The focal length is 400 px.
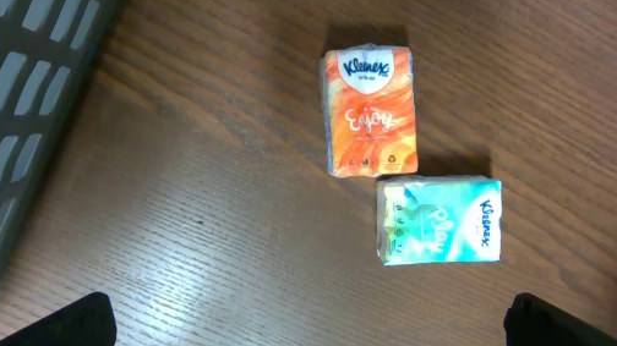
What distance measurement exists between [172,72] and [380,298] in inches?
7.96

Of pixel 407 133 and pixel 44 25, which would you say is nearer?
pixel 44 25

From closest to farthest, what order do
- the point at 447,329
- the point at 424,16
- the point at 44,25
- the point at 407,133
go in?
1. the point at 44,25
2. the point at 407,133
3. the point at 424,16
4. the point at 447,329

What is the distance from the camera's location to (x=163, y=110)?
0.817ft

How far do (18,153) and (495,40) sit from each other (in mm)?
288

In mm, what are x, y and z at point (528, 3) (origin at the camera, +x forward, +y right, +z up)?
(264, 146, 113)

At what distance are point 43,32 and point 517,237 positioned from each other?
30.0 centimetres

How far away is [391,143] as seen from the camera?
23.5 cm

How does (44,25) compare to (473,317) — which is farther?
(473,317)

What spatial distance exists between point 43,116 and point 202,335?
16.5cm

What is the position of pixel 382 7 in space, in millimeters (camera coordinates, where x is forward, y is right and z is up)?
(255, 47, 106)

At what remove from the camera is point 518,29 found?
26.5 cm

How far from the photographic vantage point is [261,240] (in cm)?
26.2

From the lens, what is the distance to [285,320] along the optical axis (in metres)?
0.268

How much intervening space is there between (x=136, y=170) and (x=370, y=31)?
17.4 cm

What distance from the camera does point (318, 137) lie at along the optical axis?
25.9cm

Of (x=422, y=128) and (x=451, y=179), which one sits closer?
(x=451, y=179)

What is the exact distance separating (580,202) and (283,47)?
233 mm

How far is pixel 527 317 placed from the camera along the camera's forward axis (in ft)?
0.282

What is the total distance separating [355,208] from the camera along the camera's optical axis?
0.870 ft

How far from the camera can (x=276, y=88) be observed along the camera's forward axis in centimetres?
25.4

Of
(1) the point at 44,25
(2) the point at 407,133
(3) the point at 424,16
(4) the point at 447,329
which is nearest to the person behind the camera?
(1) the point at 44,25

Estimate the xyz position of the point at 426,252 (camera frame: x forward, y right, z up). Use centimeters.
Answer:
(23.7, 7.1, -4.8)
